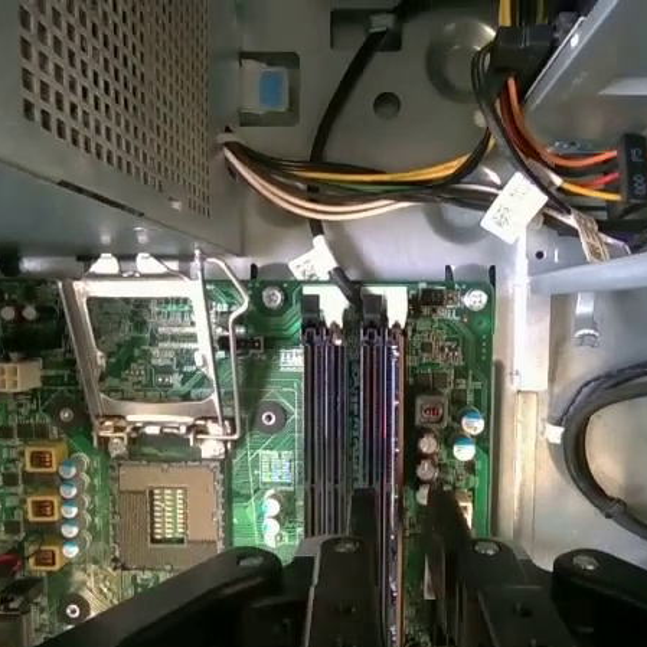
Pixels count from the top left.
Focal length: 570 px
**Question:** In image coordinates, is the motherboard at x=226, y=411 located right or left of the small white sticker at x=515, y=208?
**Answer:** left

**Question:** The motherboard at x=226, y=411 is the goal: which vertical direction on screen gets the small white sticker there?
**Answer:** down

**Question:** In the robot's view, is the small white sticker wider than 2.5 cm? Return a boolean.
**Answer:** false

